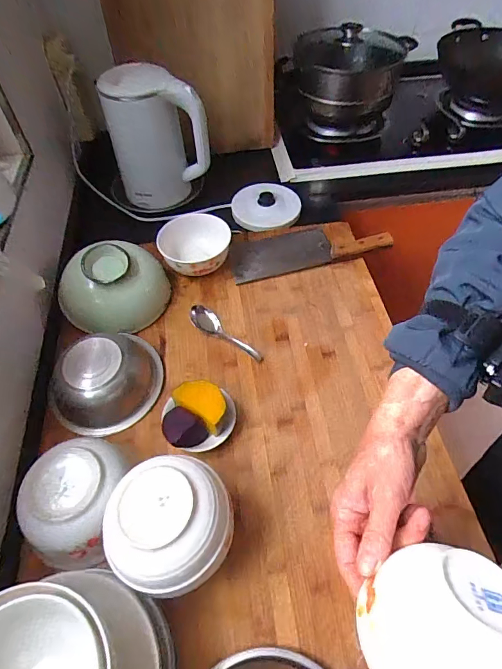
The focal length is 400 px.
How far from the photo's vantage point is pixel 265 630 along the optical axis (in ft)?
1.359

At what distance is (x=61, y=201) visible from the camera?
78.0 cm

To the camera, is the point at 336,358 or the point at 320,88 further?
the point at 320,88

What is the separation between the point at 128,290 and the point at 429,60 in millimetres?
1110

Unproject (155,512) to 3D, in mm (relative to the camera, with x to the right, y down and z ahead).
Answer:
(-89, 164, 372)

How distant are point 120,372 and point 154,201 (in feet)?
1.574

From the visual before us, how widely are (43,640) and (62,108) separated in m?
0.980

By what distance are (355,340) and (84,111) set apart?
31.37 inches

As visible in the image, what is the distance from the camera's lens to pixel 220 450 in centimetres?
52.6

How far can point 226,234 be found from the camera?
0.740m

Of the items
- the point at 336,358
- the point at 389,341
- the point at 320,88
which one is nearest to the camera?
the point at 389,341

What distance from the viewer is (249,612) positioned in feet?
1.394

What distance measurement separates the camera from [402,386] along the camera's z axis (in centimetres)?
35.8

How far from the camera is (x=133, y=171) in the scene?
83.4cm

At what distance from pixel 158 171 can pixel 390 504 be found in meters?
0.763

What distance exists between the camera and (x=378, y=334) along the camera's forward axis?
2.071 feet

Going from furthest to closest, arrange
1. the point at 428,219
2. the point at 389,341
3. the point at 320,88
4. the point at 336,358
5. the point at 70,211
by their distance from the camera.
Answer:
the point at 428,219
the point at 320,88
the point at 70,211
the point at 336,358
the point at 389,341

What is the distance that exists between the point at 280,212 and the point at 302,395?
1.354 ft

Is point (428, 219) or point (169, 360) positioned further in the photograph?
point (428, 219)

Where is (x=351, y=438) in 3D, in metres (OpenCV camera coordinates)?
(0.135, 0.140, 0.539)

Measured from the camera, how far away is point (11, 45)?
78.9 cm

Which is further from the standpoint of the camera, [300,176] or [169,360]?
[300,176]

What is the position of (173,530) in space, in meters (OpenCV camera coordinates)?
(-0.069, 0.176, 0.360)
